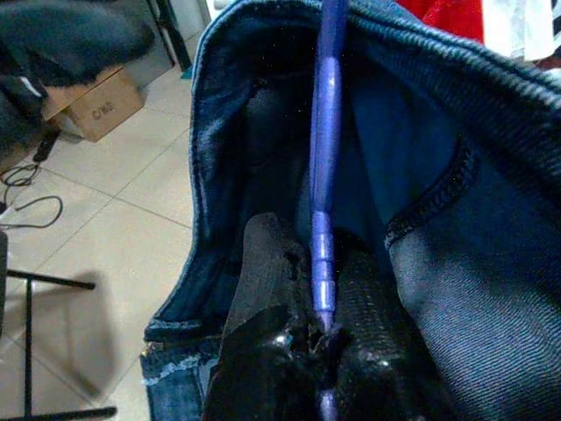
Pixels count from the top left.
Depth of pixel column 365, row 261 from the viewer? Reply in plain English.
Relative to the camera, pixel column 365, row 261 sits at a depth of 7 cm.
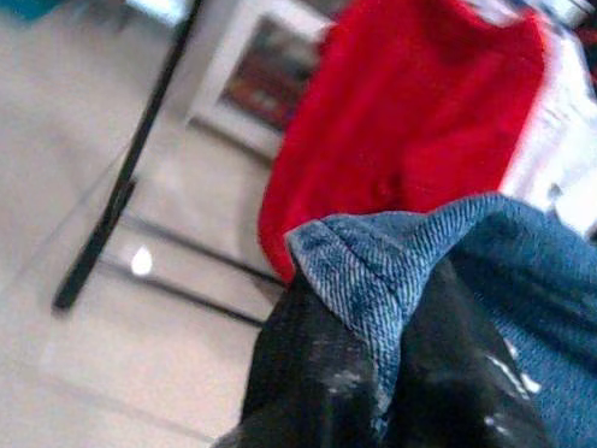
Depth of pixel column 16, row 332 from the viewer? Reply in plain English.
Relative to the camera, pixel column 16, row 332 sits at a depth of 79 cm.
